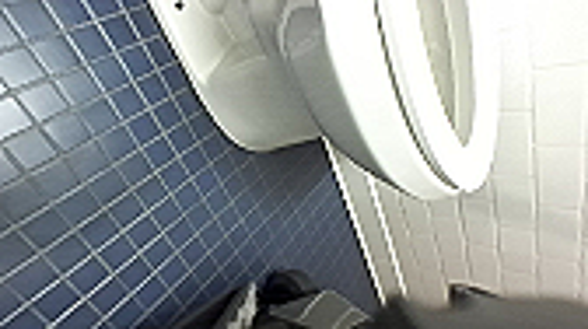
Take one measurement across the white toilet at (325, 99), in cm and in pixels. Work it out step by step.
Actual span: about 50.2 cm
Opposite edges: (204, 99), (495, 99)
Apparent span = 495 - 204 = 291 px
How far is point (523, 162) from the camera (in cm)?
65.6
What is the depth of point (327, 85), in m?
0.363
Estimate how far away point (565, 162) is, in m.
0.611
